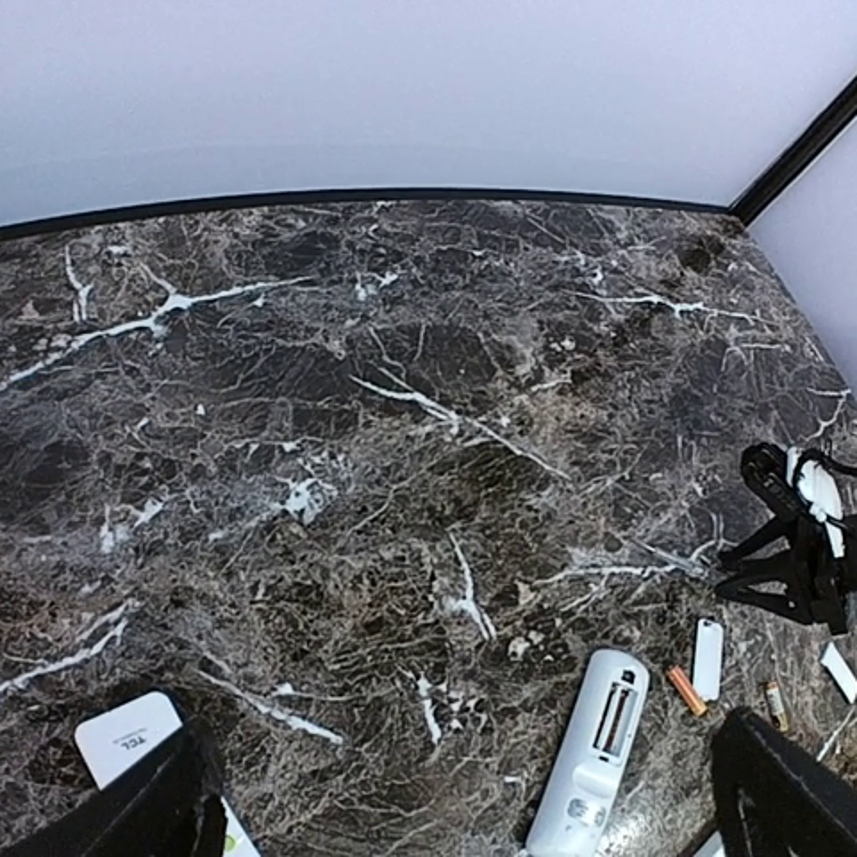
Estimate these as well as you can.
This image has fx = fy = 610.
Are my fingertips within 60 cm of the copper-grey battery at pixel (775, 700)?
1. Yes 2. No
1
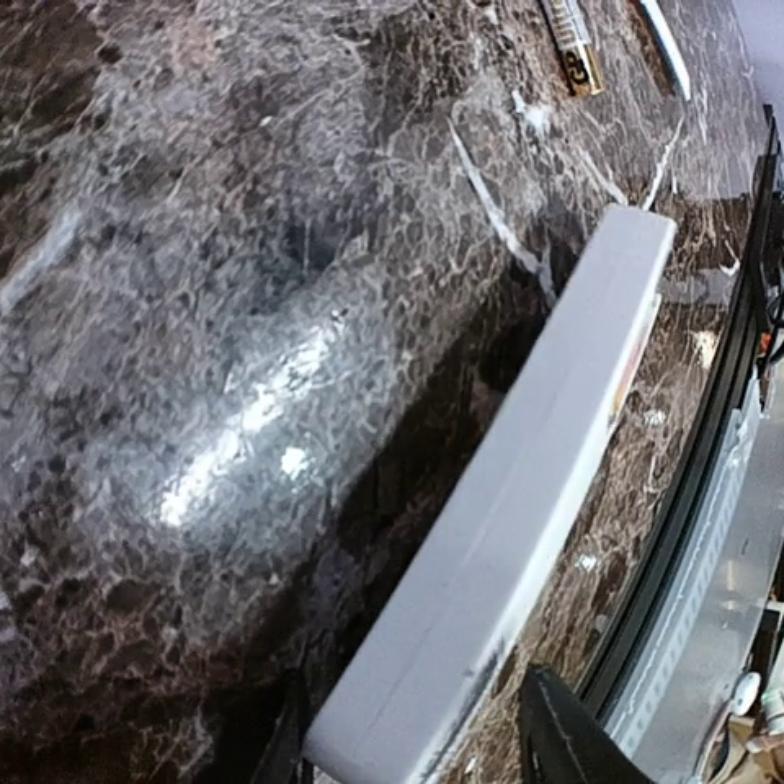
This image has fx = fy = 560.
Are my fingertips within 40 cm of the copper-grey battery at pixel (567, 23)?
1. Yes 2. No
1
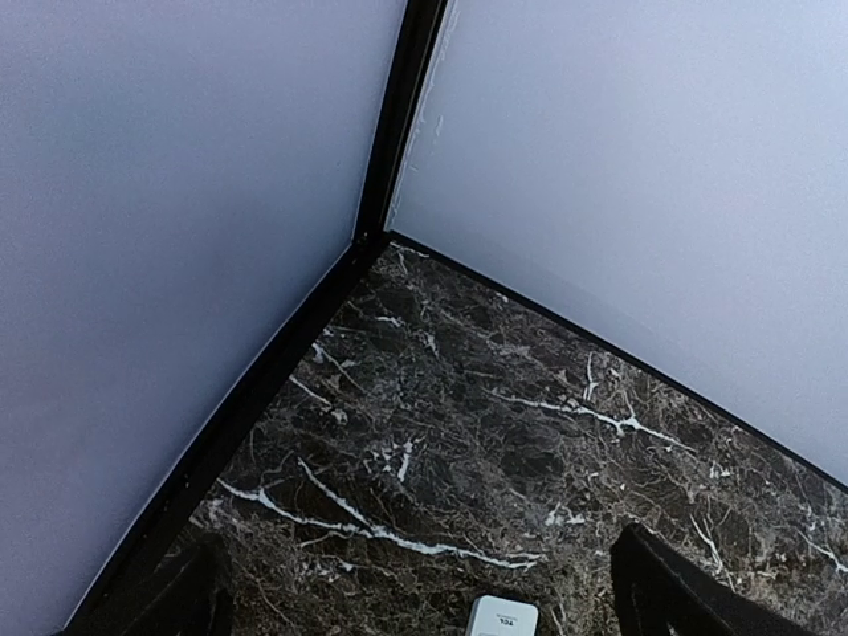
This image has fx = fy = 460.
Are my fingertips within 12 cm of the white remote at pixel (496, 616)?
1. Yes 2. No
2
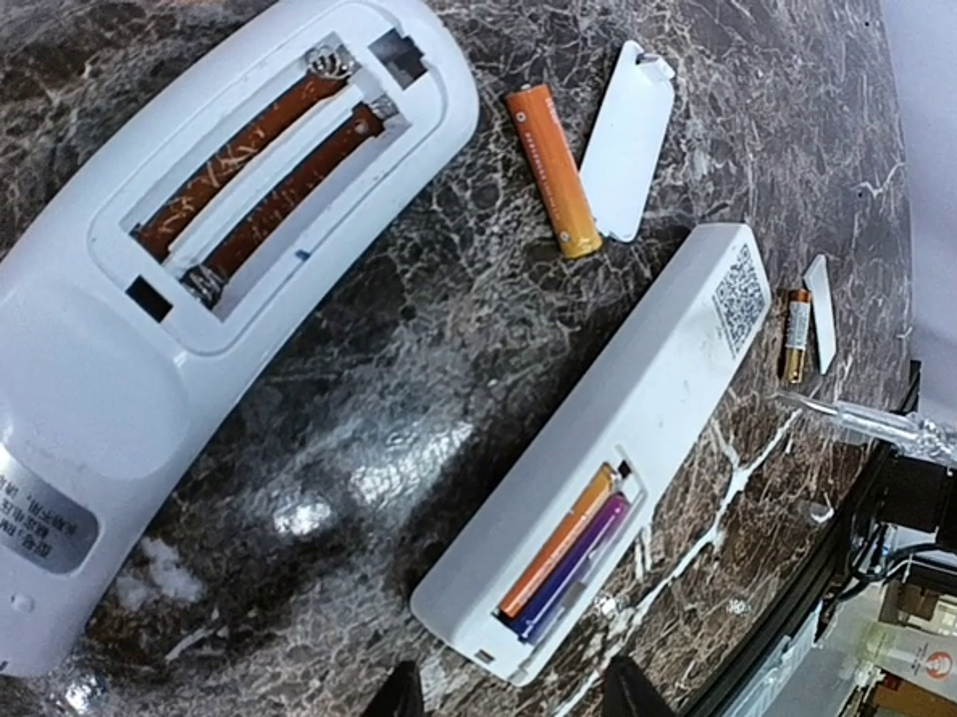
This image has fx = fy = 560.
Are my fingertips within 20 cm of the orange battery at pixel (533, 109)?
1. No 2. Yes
2
